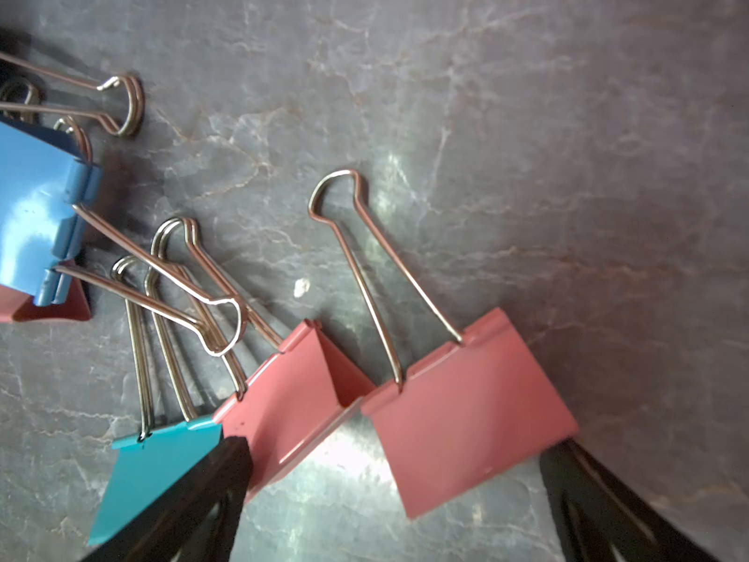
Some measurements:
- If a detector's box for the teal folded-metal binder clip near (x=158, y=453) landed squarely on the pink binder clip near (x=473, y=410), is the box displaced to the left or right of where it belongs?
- right
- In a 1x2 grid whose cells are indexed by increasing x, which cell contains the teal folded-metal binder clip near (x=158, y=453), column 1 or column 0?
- column 0
